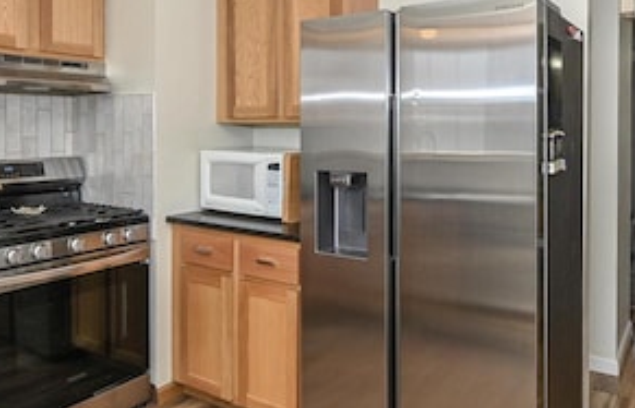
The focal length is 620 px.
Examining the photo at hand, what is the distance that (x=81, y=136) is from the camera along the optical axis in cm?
344

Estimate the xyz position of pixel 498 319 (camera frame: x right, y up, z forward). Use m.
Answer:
(0.61, -0.38, 2.08)

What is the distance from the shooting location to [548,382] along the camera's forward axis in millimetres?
2128

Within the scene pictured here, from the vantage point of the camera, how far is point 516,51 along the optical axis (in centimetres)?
194

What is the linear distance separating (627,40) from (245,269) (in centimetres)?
273

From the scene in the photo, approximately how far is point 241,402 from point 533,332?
1.51 m

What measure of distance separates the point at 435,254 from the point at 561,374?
663 millimetres

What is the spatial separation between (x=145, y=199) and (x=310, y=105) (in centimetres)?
113

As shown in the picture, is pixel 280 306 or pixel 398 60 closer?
pixel 398 60

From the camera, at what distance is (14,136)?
3214 mm

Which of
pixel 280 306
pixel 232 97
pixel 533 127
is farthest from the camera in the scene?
pixel 232 97

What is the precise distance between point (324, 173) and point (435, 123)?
54 centimetres

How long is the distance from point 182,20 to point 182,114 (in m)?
0.48

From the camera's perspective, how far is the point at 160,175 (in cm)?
314

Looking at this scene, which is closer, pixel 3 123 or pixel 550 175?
pixel 550 175

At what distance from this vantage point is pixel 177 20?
10.3ft

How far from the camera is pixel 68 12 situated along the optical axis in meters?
3.10

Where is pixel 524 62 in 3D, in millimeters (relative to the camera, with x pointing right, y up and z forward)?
(661, 453, 1926)

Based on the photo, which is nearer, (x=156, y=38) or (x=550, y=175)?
(x=550, y=175)

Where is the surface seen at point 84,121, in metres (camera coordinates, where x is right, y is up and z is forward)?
(-1.27, 0.46, 3.42)

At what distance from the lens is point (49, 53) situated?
3.05 m

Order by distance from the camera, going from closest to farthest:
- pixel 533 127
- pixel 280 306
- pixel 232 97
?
pixel 533 127 < pixel 280 306 < pixel 232 97

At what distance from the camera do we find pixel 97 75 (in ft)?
10.2
